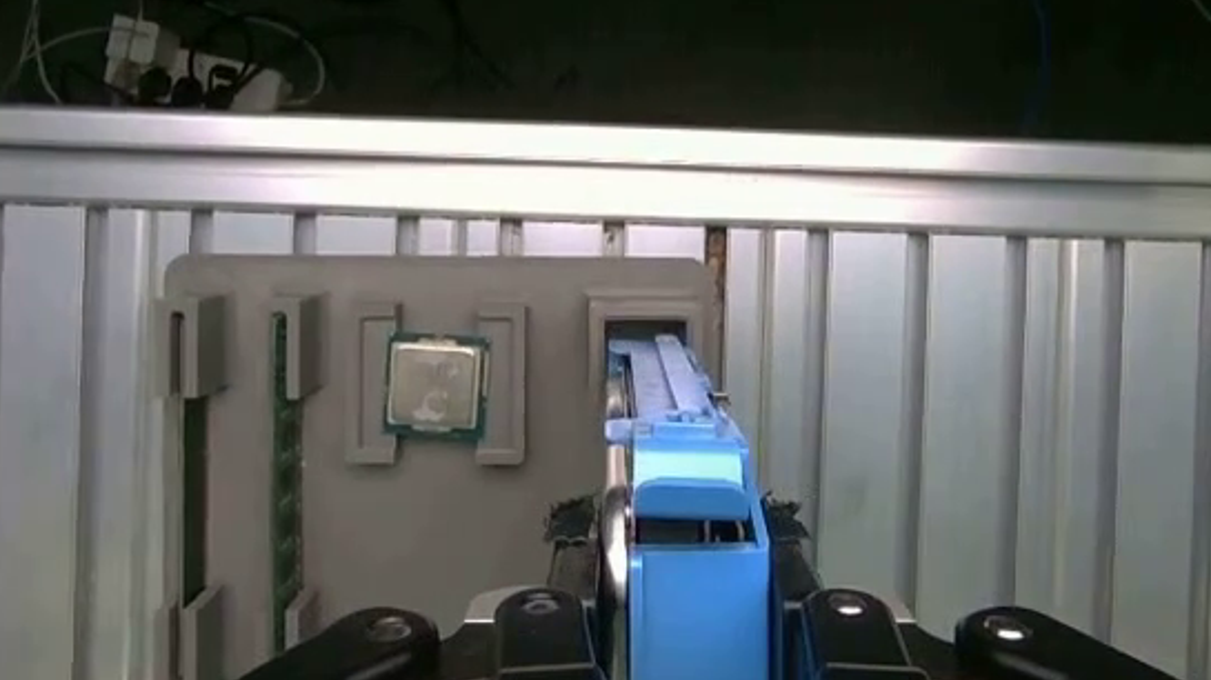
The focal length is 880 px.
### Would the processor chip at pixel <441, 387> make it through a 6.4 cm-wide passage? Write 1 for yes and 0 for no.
1

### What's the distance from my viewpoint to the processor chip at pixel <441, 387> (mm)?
The camera is 317 mm from the processor chip at pixel <441, 387>.

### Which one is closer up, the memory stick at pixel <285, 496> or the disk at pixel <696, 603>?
Pretty sure it's the disk.

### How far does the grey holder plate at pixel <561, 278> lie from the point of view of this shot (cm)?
Roughly 33.1 cm.

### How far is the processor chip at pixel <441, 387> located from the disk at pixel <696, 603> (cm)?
The distance is about 20.4 cm.

